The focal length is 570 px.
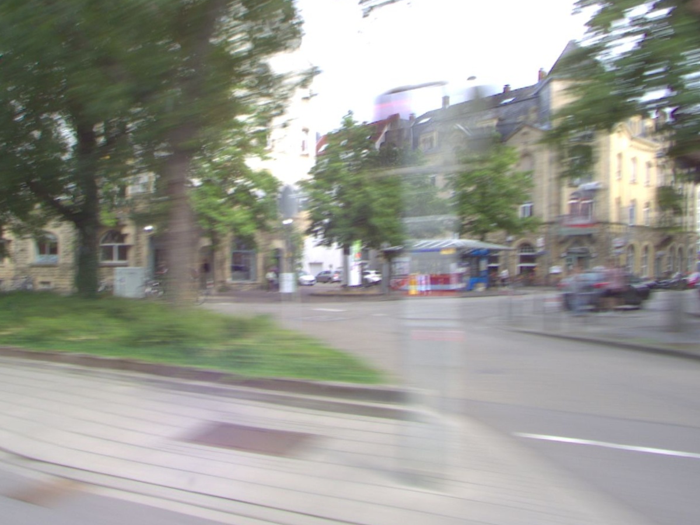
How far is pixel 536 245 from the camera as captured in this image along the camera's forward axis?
5219 cm

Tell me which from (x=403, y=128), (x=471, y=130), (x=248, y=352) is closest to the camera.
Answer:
(x=471, y=130)

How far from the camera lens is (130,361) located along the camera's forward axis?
730 cm

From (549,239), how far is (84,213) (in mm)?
44298

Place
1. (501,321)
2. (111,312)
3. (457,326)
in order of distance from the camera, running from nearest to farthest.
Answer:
(111,312) < (457,326) < (501,321)

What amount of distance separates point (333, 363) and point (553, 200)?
48464 mm

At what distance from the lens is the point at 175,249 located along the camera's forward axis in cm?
867

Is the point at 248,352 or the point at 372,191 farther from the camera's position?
the point at 372,191

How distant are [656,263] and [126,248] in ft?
165

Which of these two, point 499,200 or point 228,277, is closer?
point 228,277

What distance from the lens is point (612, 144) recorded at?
169ft

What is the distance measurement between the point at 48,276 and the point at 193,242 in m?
30.7

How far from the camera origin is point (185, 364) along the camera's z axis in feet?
23.4

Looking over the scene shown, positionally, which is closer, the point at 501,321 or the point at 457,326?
the point at 457,326

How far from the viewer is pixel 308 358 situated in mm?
6925

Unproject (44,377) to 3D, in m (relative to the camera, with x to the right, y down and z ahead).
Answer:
(-4.07, 1.47, 7.16)

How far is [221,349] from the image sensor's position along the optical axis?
732 cm

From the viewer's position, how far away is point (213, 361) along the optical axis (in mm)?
7106

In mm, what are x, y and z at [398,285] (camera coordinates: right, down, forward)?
(3104, 1480, 38352)

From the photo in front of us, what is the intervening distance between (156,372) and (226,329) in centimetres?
152

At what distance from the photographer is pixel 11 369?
7.58m

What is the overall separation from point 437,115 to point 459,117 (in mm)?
254

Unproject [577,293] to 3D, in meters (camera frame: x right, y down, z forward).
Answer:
(6.76, 0.90, 18.23)
